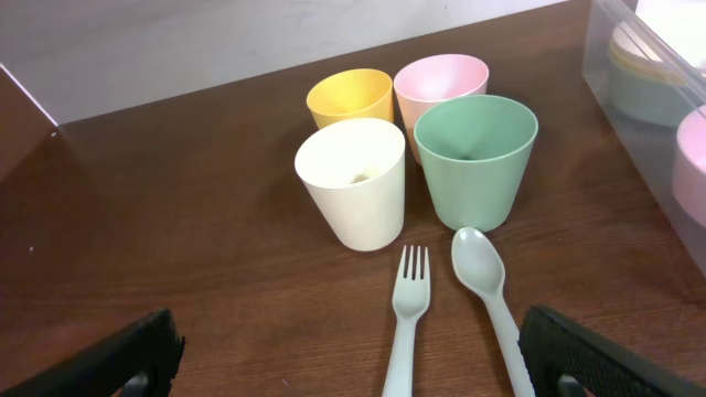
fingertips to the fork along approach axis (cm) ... 13
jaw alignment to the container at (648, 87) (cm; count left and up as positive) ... -20, 3
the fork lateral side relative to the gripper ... right
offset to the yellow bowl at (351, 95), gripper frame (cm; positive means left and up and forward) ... 0, 1, 28
